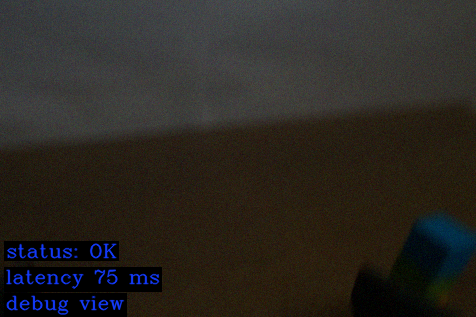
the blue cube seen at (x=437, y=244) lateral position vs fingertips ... right: 14.8 cm
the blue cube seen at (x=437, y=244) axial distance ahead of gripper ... 9.9 cm
